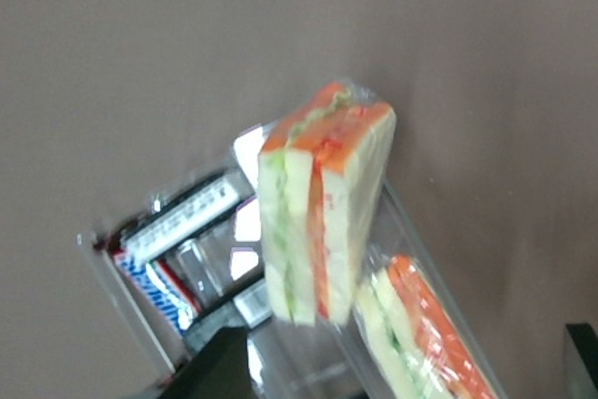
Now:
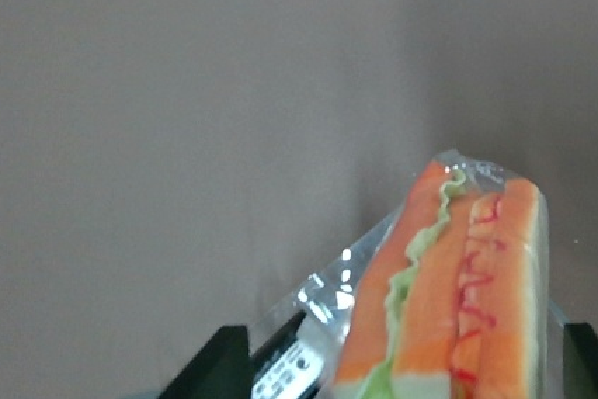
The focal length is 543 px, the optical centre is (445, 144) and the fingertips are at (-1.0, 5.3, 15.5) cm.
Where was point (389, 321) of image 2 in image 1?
[290, 143]
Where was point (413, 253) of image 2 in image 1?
[309, 118]
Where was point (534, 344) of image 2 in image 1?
[357, 158]
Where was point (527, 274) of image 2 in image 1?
[368, 140]
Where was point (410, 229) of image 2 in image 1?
[310, 107]
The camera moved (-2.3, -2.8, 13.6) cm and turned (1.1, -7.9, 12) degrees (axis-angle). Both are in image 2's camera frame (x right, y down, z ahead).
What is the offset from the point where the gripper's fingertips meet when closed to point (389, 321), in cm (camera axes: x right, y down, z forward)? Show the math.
Match in image 1: (290, 143)
Lens distortion: small
Without the rotation = (290, 143) rotated by (-1.1, 7.9, -12) degrees = (372, 177)
Disparity in y = 177 - 321 = -144 px
Pixels from centre = 177 - 144 = 33 px
Depth = (focal length * move down - pixels from centre * move ahead) / disparity = (543 * (-2.8) - 33 * 13.6) / (-144) = (-1520.4 - 448.8) / (-144) = -1969.2 / (-144) = 13.7 cm
Right of the camera = (x - centre x) * depth / focal length = (389 - 445) * 13.7 / 543 = -1.4 cm
Down from the camera = (y - centre y) * depth / focal length = (321 - 144) * 13.7 / 543 = 4.5 cm
From the fingertips = (right, down, depth) - fingertips = (-1.4, 4.5, 13.7) - (-1.0, 5.3, 15.5) = (-0.4, -0.8, -1.8) cm
If I closed now, would that point be between the fingertips? maybe
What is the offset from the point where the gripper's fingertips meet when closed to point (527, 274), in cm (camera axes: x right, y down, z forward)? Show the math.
Match in image 1: (368, 140)
Lens distortion: small
Without the rotation = (368, 140) rotated by (-1.1, 7.9, -12) degrees = (445, 159)
Disparity in y = 159 - 274 = -115 px
Pixels from centre = 159 - 144 = 15 px
Depth = (focal length * move down - pixels from centre * move ahead) / disparity = (543 * (-2.8) - 15 * 13.6) / (-115) = (-1520.4 - 204) / (-115) = -1724.4 / (-115) = 15.0 cm
Right of the camera = (x - centre x) * depth / focal length = (527 - 445) * 15.0 / 543 = 2.3 cm
Down from the camera = (y - centre y) * depth / focal length = (274 - 144) * 15.0 / 543 = 3.6 cm
From the fingertips = (right, down, depth) - fingertips = (2.3, 3.6, 15.0) - (-1.0, 5.3, 15.5) = (3.3, -1.7, -0.5) cm
If I closed now, would that point be between the fingertips? maybe
